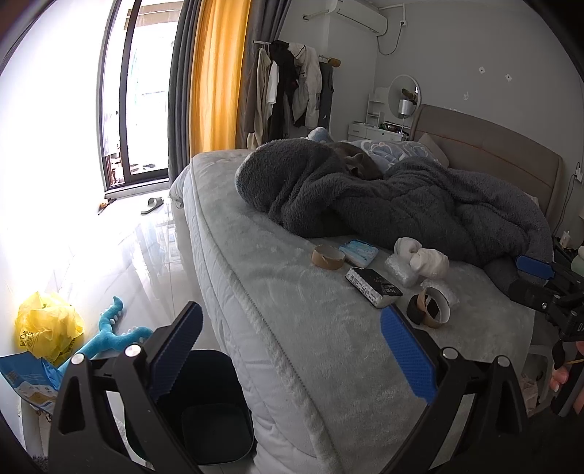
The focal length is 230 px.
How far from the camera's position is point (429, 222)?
40.8 cm

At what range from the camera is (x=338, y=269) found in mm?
345

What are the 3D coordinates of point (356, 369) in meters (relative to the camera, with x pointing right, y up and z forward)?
(0.066, -0.129, 0.194)

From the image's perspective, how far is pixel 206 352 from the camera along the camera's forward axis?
0.362m

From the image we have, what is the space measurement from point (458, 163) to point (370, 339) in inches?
75.77

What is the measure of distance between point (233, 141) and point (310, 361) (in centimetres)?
197.5

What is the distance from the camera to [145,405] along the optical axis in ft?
0.131

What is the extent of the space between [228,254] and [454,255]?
1.553ft

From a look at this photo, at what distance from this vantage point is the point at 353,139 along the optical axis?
2.353 metres

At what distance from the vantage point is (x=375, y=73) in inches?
82.04

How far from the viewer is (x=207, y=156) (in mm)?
1034

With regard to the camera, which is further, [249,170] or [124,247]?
[124,247]

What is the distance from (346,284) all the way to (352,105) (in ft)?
8.619

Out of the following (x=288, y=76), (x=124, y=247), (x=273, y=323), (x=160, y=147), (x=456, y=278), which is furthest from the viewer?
(x=160, y=147)

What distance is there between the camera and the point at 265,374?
21.7 centimetres

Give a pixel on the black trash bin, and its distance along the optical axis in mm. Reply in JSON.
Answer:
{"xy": [204, 412], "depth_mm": 436}

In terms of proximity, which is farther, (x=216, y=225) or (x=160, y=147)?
(x=160, y=147)

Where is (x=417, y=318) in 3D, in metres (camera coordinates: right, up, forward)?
(0.164, -0.099, 0.245)
